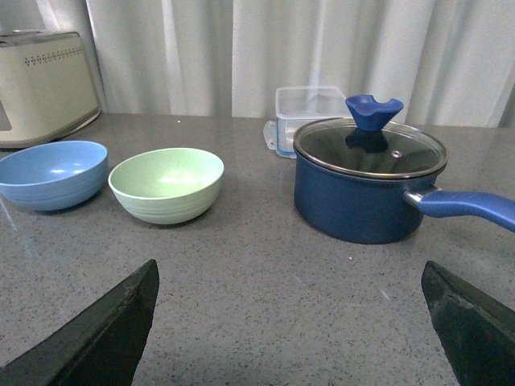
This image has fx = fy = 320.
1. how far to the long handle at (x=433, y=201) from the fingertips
Distance is 234 mm.
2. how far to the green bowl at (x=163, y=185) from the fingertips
Distance is 356 mm.
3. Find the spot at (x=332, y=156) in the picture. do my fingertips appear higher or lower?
The fingertips are lower in the picture.
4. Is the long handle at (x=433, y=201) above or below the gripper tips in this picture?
In the picture, the long handle at (x=433, y=201) is above the gripper tips.
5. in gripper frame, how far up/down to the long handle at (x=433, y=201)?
Shift 75 mm down.
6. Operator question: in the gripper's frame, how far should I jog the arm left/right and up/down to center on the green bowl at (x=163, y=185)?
Shift 135 mm left and 131 mm down.
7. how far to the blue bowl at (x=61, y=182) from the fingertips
Distance is 348 mm.
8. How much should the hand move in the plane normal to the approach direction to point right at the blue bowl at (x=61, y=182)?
It's 230 mm left and 96 mm down.
